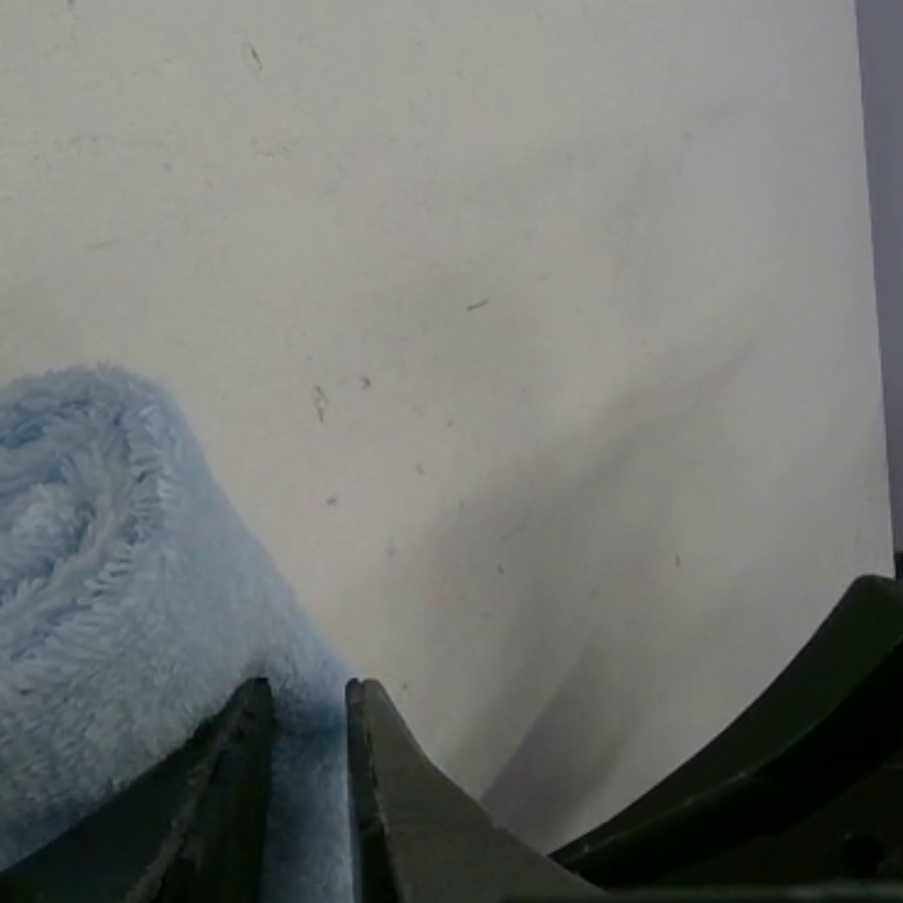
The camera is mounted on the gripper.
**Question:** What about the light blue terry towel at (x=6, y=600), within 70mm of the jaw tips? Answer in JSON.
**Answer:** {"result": true}

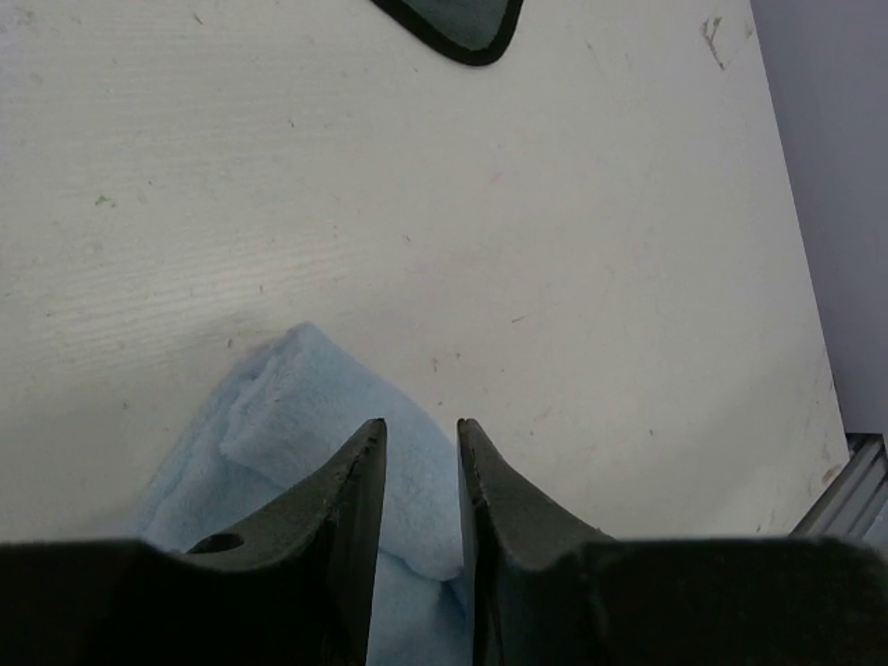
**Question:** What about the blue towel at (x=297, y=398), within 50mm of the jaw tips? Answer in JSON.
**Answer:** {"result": false}

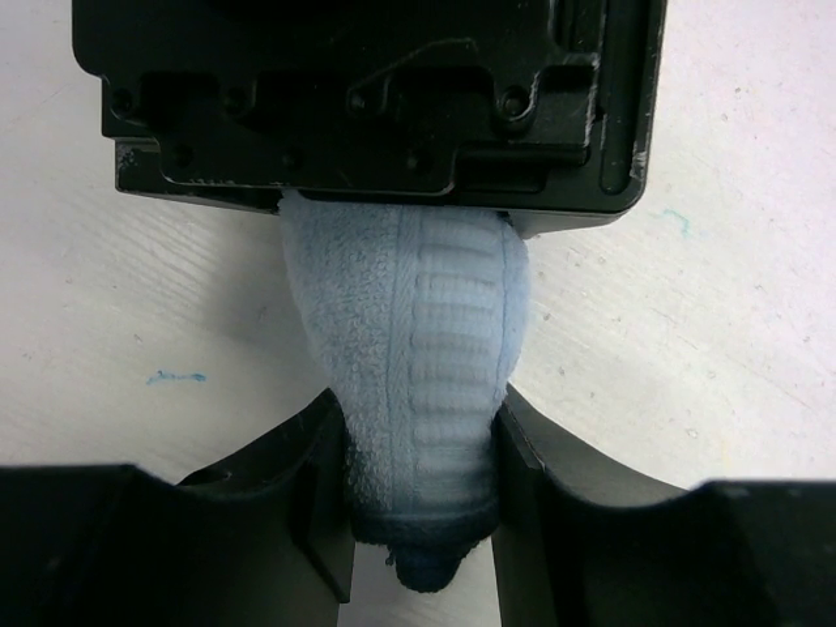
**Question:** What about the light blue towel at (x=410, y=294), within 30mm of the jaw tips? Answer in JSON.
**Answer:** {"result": false}

